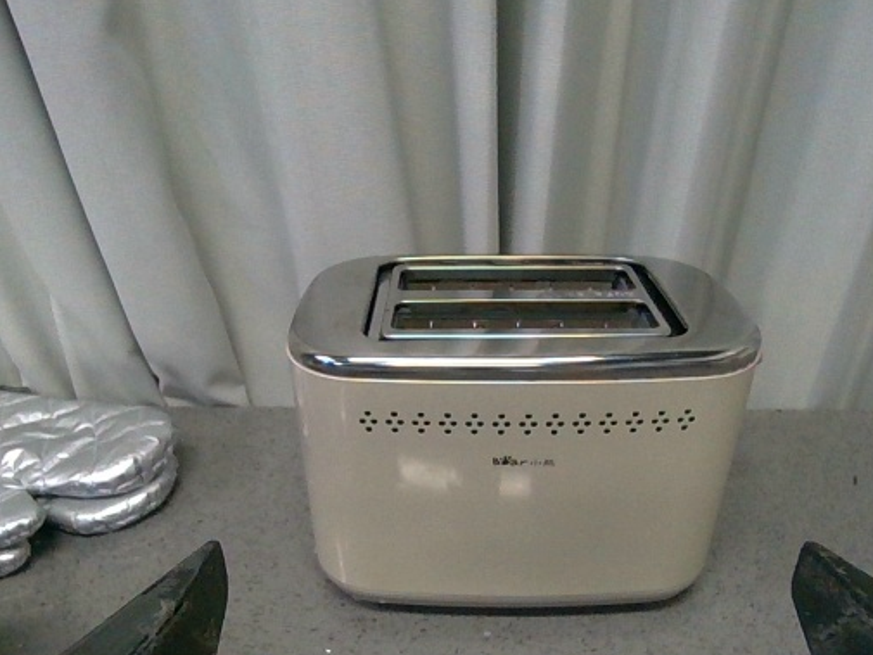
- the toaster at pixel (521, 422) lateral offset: right: 3 centimeters
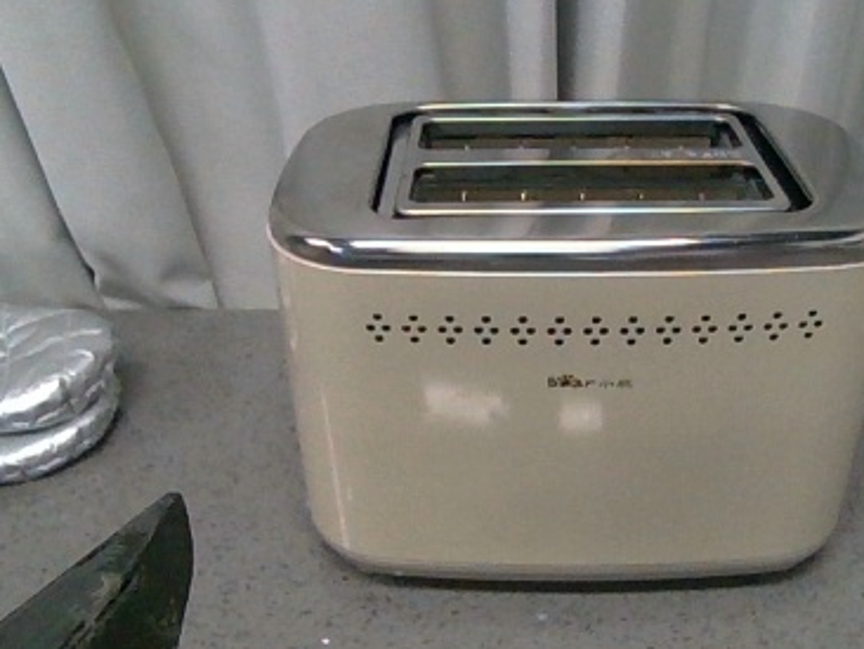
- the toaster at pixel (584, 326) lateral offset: right: 3 centimeters
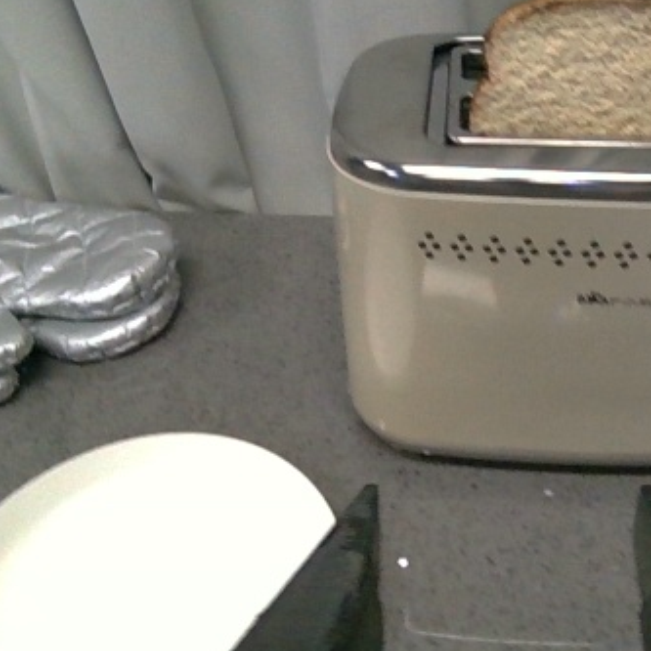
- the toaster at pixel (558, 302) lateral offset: right: 5 centimeters
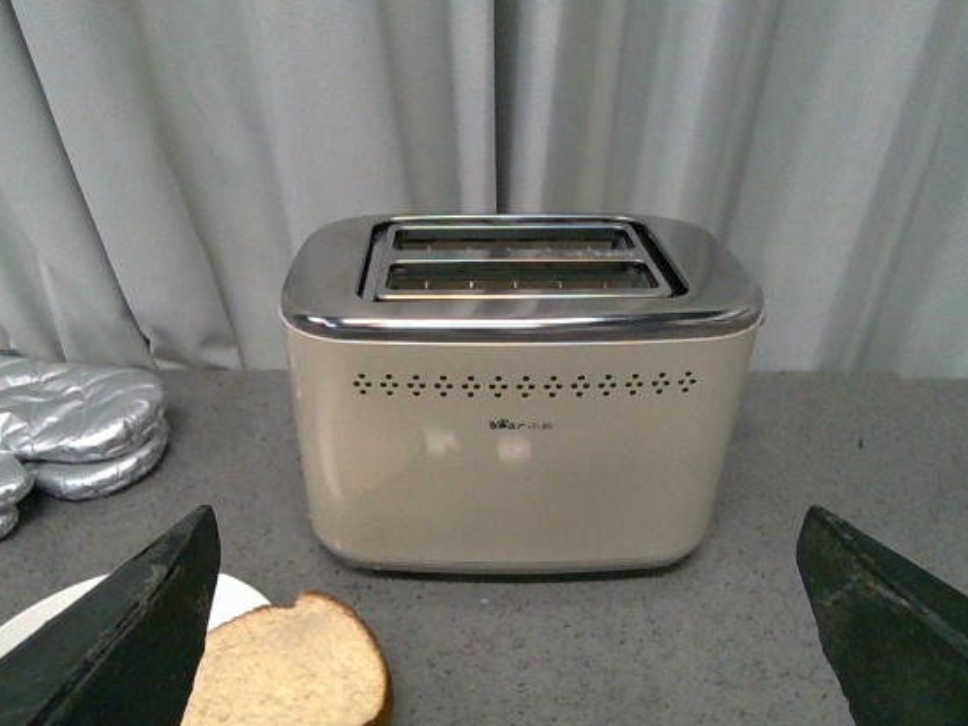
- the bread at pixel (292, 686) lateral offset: left: 8 centimeters
